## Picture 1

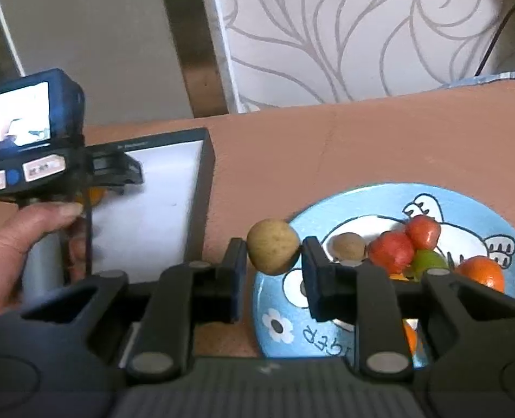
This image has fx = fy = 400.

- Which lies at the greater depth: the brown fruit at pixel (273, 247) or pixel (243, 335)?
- Pixel (243, 335)
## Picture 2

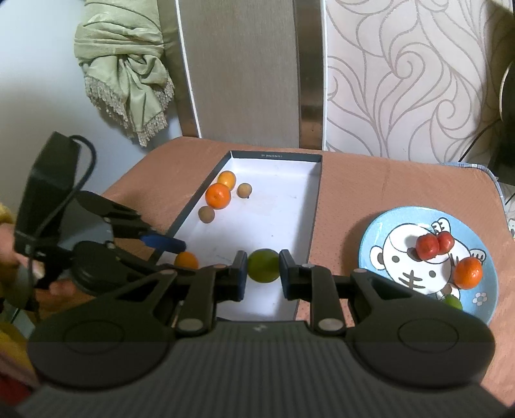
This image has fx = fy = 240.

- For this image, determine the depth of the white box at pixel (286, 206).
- Roughly 36.3 centimeters
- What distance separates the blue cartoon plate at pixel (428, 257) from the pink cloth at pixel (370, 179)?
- Roughly 19.5 centimeters
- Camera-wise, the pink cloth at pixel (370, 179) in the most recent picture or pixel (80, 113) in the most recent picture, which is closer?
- The pink cloth at pixel (370, 179) in the most recent picture
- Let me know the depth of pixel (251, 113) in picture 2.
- Roughly 55.6 centimeters
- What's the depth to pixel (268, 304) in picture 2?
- Roughly 24.0 centimeters
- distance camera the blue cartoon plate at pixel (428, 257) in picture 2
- Roughly 23.8 centimeters
